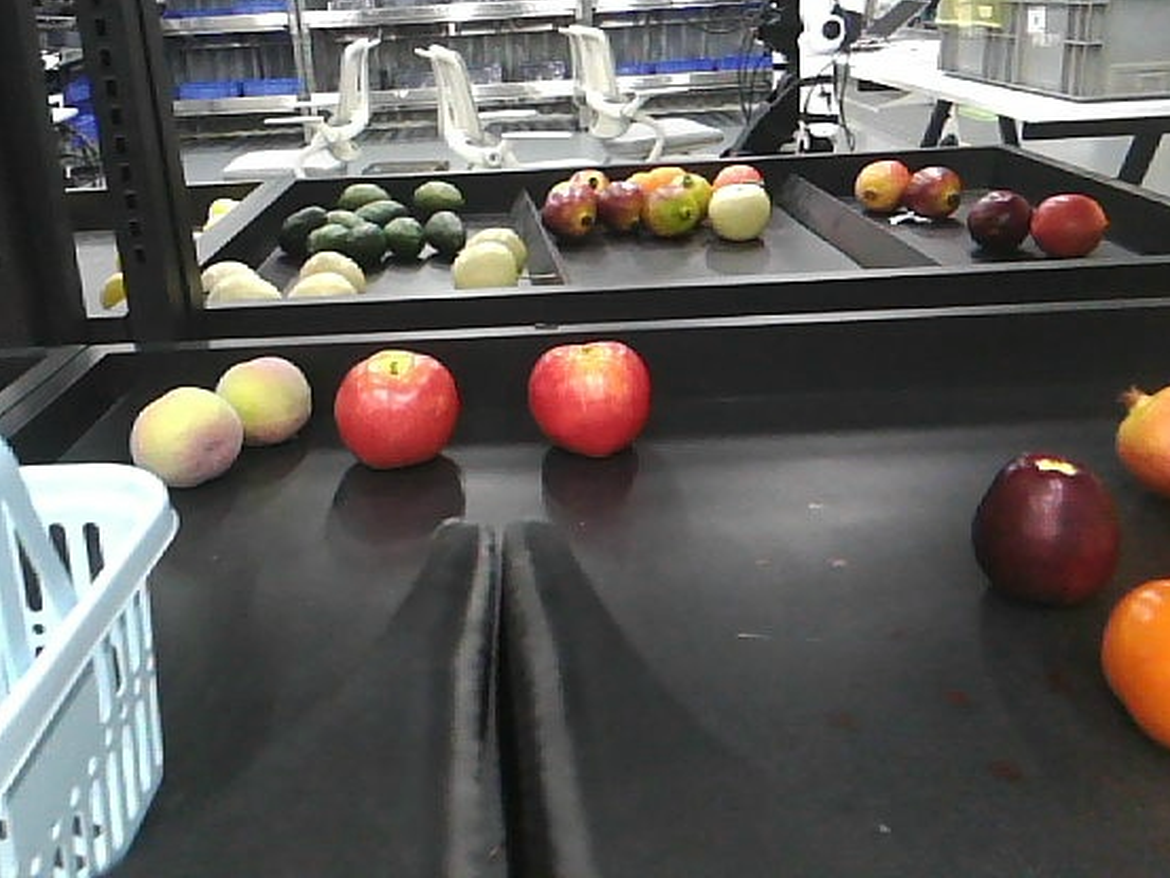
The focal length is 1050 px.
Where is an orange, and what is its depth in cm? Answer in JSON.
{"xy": [1143, 623], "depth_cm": 49.2}
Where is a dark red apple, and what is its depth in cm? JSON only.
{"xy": [1044, 527], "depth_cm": 57.5}
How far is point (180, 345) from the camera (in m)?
0.94
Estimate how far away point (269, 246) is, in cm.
149.8
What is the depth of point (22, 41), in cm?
92.8
